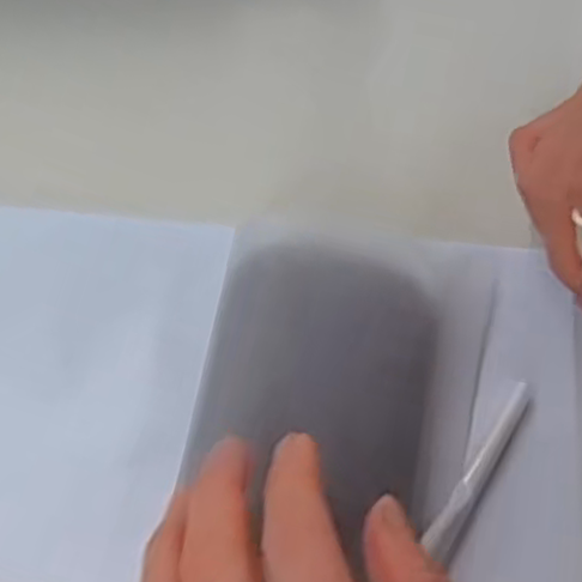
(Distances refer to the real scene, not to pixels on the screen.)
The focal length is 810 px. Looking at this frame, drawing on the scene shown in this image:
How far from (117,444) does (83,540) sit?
0.034m

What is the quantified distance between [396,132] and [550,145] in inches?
5.43

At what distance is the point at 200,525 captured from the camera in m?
0.237

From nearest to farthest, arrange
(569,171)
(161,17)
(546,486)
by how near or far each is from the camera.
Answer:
(569,171), (546,486), (161,17)

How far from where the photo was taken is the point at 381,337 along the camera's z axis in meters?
0.325

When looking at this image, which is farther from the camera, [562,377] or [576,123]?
[562,377]

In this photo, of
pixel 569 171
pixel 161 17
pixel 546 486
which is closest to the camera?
pixel 569 171

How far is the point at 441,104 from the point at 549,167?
143 mm

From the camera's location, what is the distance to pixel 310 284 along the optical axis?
12.60 inches

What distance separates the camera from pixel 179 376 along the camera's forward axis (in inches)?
13.33

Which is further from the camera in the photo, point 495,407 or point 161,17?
point 161,17

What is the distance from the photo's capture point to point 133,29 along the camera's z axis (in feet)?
1.248

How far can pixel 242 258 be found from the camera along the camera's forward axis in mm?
316

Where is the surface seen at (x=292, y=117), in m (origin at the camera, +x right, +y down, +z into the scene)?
(0.001, -0.089, 0.405)

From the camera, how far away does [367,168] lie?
1.348ft

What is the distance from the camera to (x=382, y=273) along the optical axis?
0.324m

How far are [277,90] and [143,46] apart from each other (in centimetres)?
7.0

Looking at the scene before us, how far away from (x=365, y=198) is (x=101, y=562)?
0.202 meters

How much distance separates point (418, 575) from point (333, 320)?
106 millimetres

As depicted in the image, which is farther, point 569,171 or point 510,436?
point 510,436

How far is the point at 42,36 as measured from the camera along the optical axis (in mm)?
373

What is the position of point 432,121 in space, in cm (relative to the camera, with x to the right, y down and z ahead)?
(7.4, -8.8, 41.0)

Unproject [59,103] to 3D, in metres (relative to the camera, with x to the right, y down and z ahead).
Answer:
(-0.111, -0.091, 0.385)
